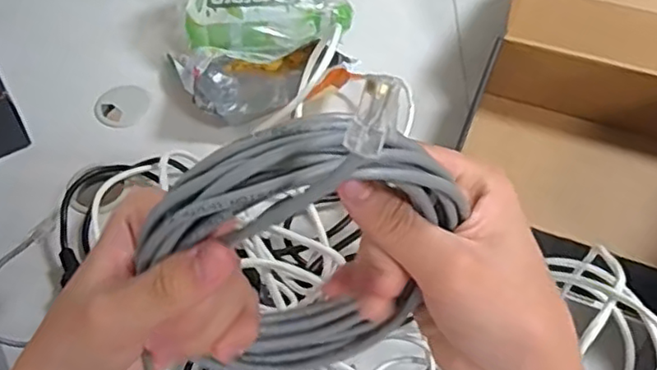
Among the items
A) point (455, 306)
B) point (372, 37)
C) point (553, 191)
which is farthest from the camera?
point (372, 37)

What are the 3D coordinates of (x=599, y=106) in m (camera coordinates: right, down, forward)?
(0.280, -0.081, 0.694)

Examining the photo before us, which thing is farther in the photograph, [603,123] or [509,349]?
[603,123]

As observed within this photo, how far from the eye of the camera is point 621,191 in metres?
0.668

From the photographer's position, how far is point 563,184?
0.673m

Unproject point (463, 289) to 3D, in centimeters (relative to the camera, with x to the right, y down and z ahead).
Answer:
(5.1, 4.0, 24.4)

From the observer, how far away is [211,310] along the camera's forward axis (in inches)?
9.94

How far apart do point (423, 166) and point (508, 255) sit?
0.057 meters

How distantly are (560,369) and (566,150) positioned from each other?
49.0 cm

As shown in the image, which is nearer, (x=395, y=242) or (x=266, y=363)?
(x=395, y=242)

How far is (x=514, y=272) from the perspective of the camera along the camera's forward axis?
256mm

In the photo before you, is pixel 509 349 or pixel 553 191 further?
pixel 553 191

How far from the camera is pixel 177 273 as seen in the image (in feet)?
0.705

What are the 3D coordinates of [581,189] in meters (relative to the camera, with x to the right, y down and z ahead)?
(0.255, 0.006, 0.670)

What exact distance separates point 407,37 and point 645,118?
27.5cm

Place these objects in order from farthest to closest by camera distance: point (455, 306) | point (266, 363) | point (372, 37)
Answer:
point (372, 37) → point (266, 363) → point (455, 306)

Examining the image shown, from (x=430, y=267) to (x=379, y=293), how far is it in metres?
0.024

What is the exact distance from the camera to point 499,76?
0.707 meters

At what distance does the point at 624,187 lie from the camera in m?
0.672

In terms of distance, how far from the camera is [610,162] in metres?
0.695

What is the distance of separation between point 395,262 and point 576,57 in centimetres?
51.4

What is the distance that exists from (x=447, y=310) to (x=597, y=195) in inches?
18.66

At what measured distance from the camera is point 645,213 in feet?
2.129
